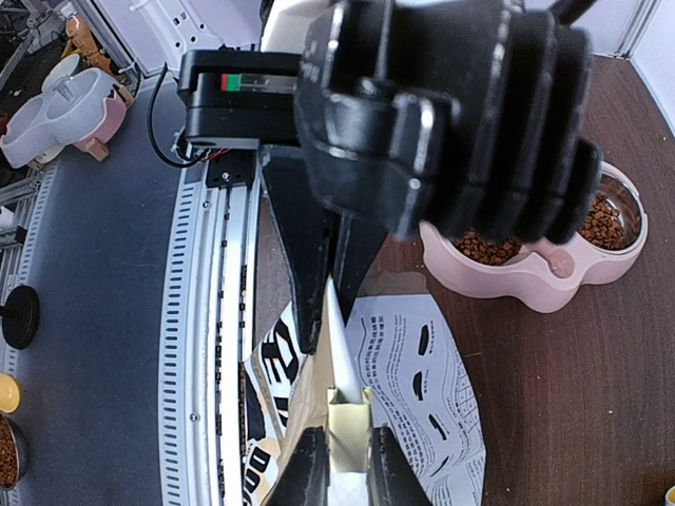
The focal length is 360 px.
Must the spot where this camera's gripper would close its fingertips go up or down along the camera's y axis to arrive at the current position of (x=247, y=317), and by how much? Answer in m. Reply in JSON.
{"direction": "down", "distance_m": 0.024}

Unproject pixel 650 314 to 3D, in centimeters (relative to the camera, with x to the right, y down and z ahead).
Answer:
(39.5, 8.3, 33.6)

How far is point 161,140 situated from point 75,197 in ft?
0.644

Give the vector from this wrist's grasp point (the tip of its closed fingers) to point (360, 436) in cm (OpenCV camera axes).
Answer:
(0.4, 0.1, 0.5)

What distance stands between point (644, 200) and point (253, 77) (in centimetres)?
55.1

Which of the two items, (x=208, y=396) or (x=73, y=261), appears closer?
(x=208, y=396)

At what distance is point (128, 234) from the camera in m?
0.461

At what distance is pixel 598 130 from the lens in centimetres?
43.5

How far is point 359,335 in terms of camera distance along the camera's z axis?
16.4 cm

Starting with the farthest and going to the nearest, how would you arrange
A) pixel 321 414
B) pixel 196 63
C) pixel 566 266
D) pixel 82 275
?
1. pixel 82 275
2. pixel 566 266
3. pixel 321 414
4. pixel 196 63

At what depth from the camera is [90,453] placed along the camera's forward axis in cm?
35.2

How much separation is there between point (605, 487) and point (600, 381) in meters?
0.135

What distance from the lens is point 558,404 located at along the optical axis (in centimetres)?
32.3

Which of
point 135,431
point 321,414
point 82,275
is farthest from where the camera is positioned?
point 82,275

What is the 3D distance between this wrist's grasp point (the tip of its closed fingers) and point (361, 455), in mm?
9

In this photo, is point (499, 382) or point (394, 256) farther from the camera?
point (394, 256)

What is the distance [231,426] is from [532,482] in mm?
343

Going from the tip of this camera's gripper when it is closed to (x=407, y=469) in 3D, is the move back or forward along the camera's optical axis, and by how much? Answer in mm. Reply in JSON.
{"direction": "back", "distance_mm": 24}

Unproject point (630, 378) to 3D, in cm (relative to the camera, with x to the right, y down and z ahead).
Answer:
(34.7, 15.5, 31.5)

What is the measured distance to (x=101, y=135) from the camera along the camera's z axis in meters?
0.499

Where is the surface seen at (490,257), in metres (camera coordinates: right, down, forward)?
(0.162, 0.008, 0.369)

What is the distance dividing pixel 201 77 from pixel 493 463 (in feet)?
1.339

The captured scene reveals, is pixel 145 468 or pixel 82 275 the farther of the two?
pixel 82 275

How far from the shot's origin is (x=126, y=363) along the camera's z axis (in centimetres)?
39.5

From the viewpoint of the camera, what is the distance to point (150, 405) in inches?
14.67

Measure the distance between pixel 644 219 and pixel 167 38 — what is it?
58.5cm

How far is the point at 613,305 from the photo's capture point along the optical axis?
13.76 inches
